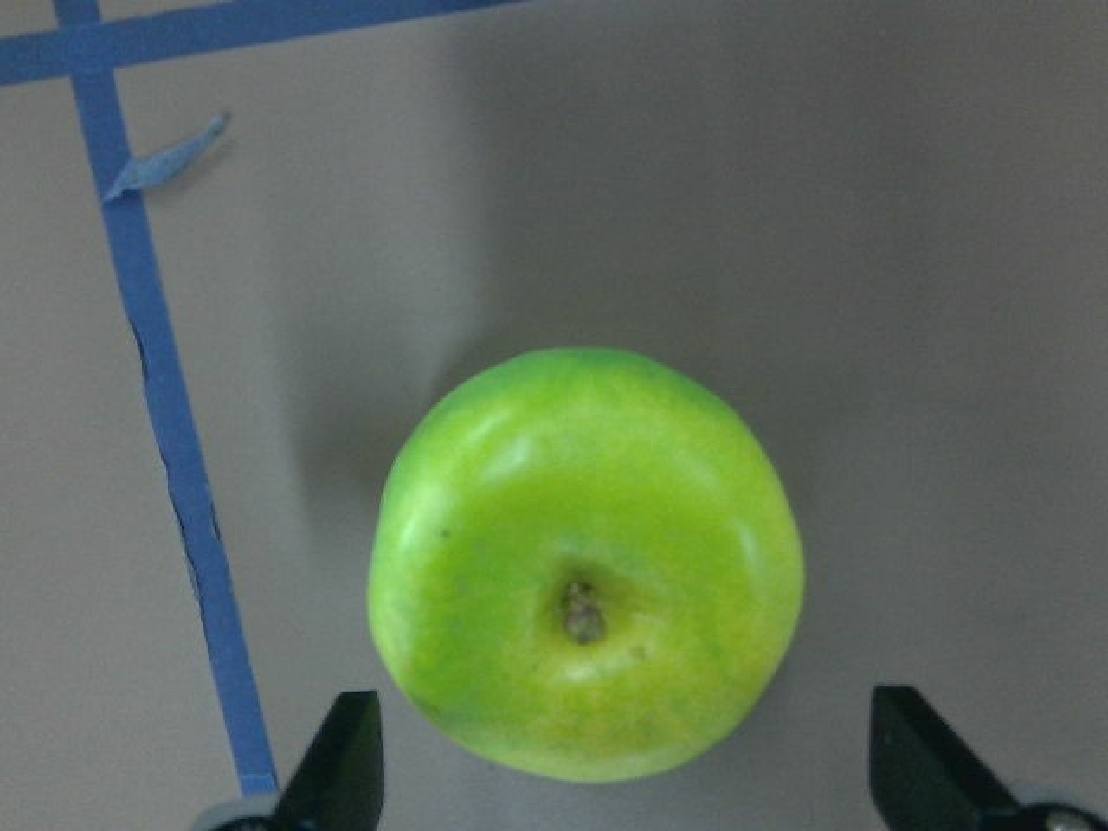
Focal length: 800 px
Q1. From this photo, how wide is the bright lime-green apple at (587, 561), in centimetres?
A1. 8.4 centimetres

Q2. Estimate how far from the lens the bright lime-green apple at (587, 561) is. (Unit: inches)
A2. 5.8 inches

